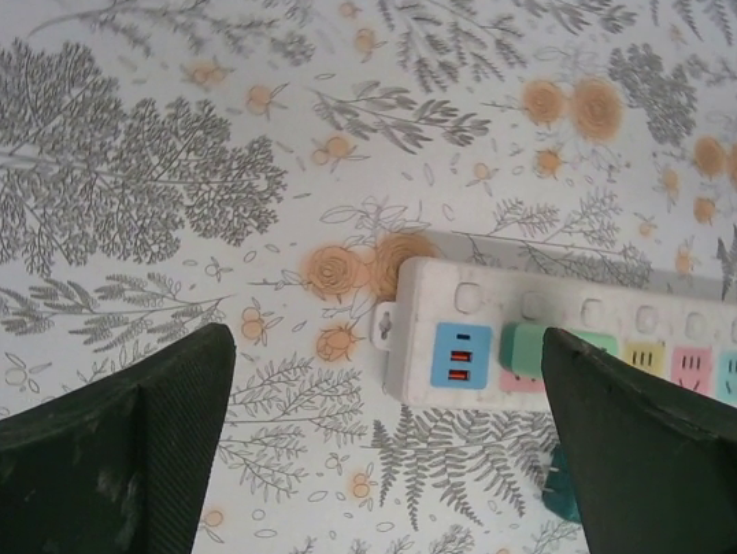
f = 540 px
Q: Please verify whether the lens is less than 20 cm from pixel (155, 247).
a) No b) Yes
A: a
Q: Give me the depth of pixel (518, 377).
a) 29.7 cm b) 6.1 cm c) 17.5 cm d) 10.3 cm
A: a
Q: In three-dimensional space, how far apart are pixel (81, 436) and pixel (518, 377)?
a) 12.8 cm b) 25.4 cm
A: b
